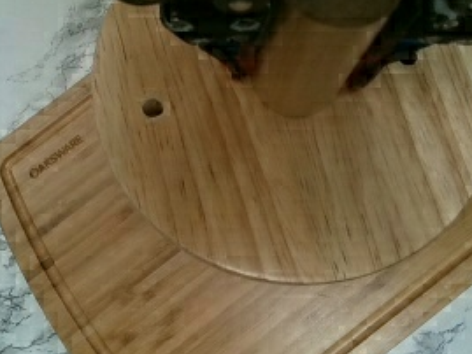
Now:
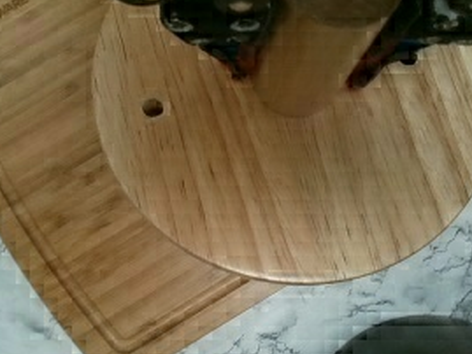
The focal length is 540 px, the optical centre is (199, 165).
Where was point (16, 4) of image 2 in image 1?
[73, 144]
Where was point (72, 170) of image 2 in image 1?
[133, 288]
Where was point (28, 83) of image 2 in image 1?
[88, 212]
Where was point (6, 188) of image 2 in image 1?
[75, 312]
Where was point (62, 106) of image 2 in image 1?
[119, 230]
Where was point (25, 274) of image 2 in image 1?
out of view
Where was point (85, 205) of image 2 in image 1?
[148, 321]
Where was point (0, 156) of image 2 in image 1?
[68, 282]
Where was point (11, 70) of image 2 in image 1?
[72, 203]
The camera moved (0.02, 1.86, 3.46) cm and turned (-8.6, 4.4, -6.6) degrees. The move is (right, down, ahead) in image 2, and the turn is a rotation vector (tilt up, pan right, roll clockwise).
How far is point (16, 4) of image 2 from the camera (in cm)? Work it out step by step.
In image 1: (73, 144)
Lens distortion: small
Without the rotation = (73, 144) rotated by (8.6, -4.4, 6.6) degrees = (34, 43)
Shift in y = 43 - 4 = 39 px
Pixels from centre = 43 - 165 = -122 px
Depth = (focal length * move down - pixels from centre * move ahead) / shift = (540 * 1.86 - (-122) * 3.46) / 39 = (1004.4 - (-422.12)) / 39 = 1426.52 / 39 = 36.6 cm
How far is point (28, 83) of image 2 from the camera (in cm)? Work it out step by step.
In image 1: (88, 212)
Lens distortion: small
Without the rotation = (88, 212) rotated by (8.6, -4.4, 6.6) degrees = (44, 115)
Shift in y = 115 - 83 = 32 px
Pixels from centre = 115 - 165 = -50 px
Depth = (focal length * move down - pixels from centre * move ahead) / shift = (540 * 1.86 - (-50) * 3.46) / 32 = (1004.4 - (-173)) / 32 = 1177.4 / 32 = 36.8 cm
